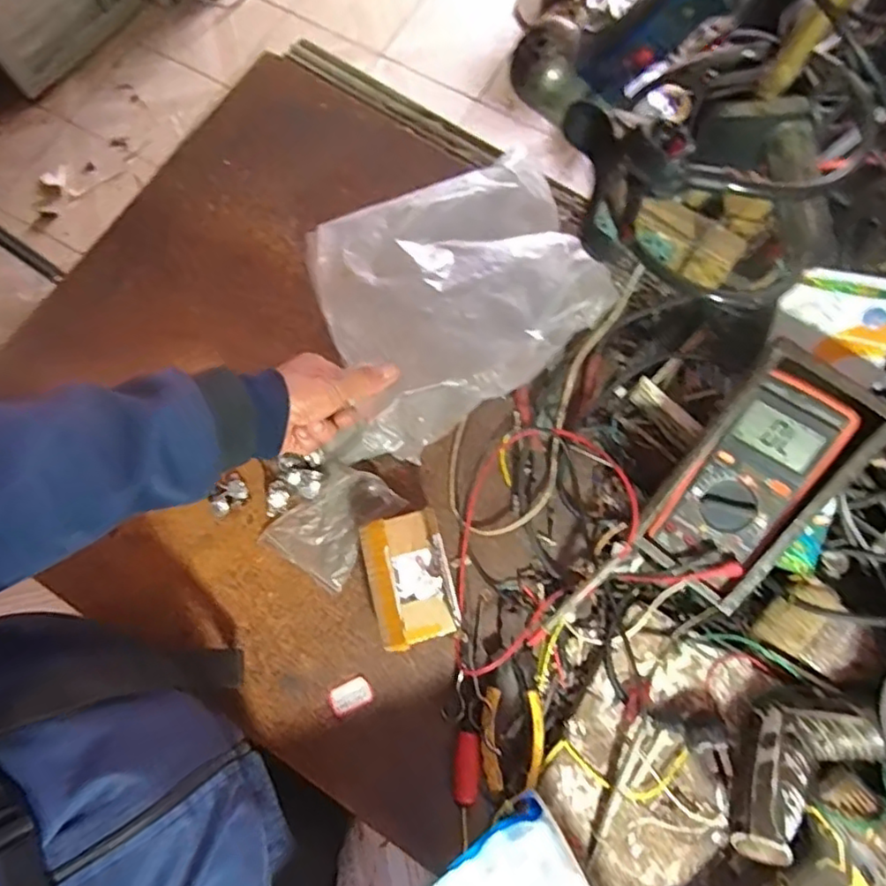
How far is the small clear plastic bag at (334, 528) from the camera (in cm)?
59.6
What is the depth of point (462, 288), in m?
0.554
